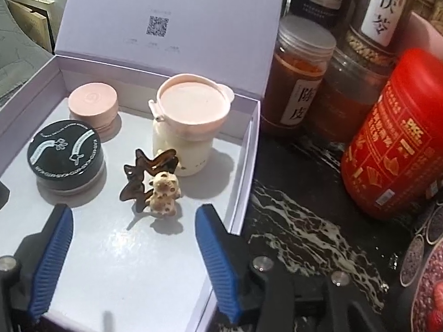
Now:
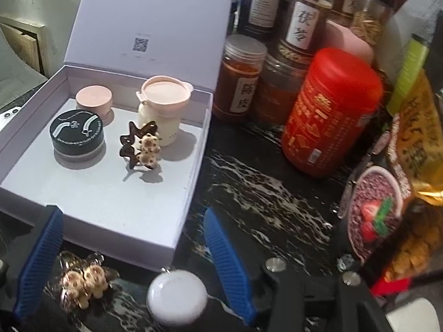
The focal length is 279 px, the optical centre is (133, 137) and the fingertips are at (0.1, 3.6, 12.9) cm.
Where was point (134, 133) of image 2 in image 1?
[143, 167]
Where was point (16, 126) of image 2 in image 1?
out of view
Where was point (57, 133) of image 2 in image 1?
[36, 158]
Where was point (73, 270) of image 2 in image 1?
out of view
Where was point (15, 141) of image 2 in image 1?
out of view
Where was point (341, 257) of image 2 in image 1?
out of view
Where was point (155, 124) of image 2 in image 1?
[174, 153]
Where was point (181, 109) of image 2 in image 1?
[213, 130]
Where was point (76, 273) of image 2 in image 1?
out of view
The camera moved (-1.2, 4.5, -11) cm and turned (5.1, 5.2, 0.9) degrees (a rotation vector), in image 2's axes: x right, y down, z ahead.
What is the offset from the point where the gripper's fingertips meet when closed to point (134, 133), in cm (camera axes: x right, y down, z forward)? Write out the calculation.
Same point in image 1: (143, 167)
Lens distortion: small
With the camera's turn undone = (143, 167) rotated by (-5.1, -5.2, -0.9) degrees = (118, 193)
Parallax in y = 193 - 133 = 60 px
Pixels from centre = 193 - 137 = 56 px
Depth = (focal length * move down - pixels from centre * move ahead) / parallax = (279 * 4.5 - 56 * (-11)) / 60 = (1255.5 - (-616)) / 60 = 1871.5 / 60 = 31.2 cm
Right of the camera = (x - centre x) * depth / focal length = (134 - 133) * 31.2 / 279 = 0.1 cm
Down from the camera = (y - centre y) * depth / focal length = (133 - 137) * 31.2 / 279 = -0.4 cm
Offset = (right, down, depth) - fingertips = (0.1, -0.4, 31.2) - (0.1, 3.6, 12.9) = (0.0, -4.0, 18.3) cm
If I closed now, would that point be between the fingertips? no
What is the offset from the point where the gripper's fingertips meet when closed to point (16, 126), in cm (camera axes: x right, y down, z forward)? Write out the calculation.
Same point in image 1: out of view, so can't triangulate
Estimated depth ~ 32.8 cm
Right of the camera ~ -14.6 cm
Down from the camera ~ -1.4 cm
Offset = (right, down, depth) - fingertips = (-14.6, -1.4, 32.8) - (0.1, 3.6, 12.9) = (-14.7, -5.0, 19.9) cm
If I closed now, would that point be between the fingertips? no
